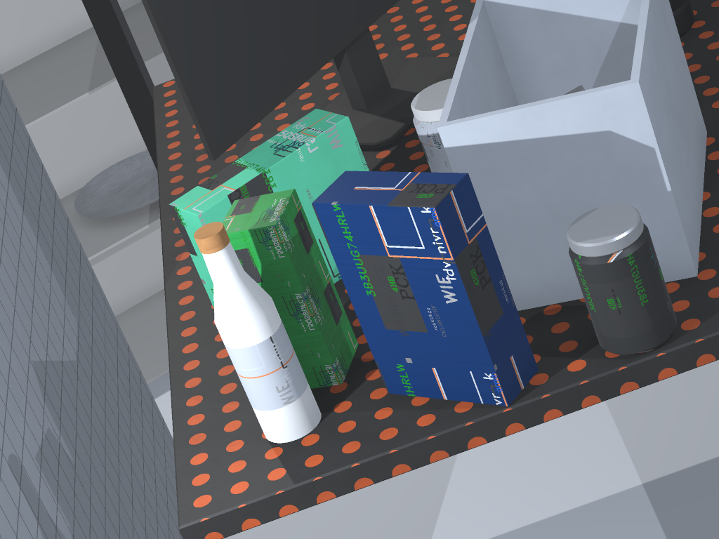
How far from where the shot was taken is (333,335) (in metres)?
1.989

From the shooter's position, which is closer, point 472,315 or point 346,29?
point 472,315

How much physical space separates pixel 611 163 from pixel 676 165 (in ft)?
0.305

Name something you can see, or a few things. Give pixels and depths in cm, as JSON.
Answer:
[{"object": "monitor", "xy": [279, 54], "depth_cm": 238.6}, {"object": "jar", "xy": [621, 280], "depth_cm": 180.9}]

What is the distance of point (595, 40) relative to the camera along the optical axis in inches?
84.32

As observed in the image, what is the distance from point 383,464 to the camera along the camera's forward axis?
186.4 centimetres

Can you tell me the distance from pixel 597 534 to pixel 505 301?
1104 mm

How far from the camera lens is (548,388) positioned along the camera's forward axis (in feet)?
6.096

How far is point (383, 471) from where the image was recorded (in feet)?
6.126

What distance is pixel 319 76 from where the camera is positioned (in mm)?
2706

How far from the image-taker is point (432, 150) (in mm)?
2215

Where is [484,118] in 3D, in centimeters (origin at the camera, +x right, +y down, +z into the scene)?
(11.9, -14.5, 188.6)

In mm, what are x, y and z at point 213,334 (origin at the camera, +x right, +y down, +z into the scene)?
(-161, 72, 2175)

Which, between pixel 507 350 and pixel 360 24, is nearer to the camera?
pixel 507 350

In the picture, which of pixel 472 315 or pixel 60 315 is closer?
pixel 472 315

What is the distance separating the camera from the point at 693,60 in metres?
2.352

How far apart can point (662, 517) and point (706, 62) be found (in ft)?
2.598

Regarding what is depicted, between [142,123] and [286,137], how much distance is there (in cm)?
119.1
